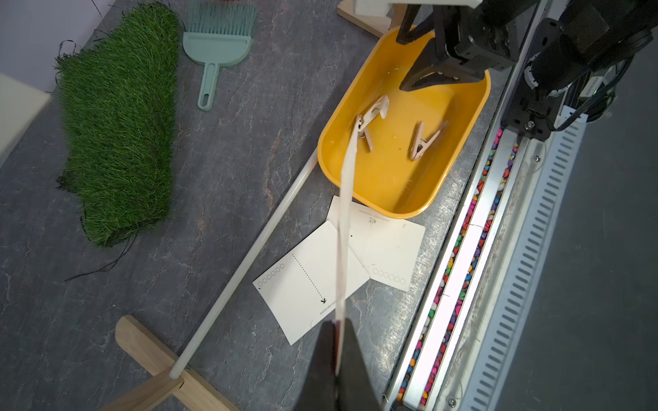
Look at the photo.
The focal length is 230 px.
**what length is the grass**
About 328 mm.

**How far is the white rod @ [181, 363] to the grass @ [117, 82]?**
Estimated: 400 mm.

